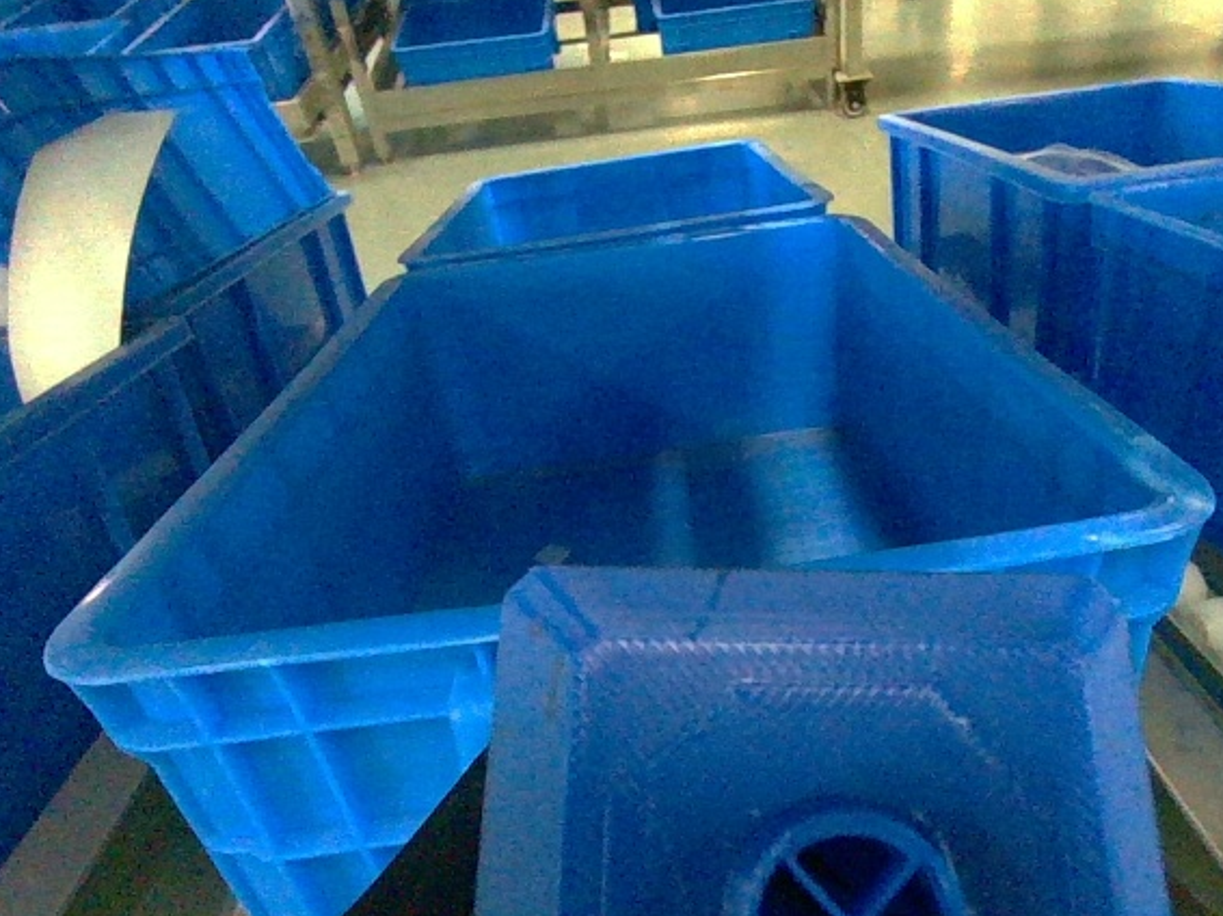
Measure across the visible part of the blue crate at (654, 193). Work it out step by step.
Physical span ≈ 32.4 cm
Endpoints: (434, 224), (796, 174)
Span in the image = √((796 - 434)² + (224 - 174)²) = 365 px
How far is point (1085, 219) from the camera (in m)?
0.57
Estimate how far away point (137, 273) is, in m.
0.60
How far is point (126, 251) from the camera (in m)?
0.51
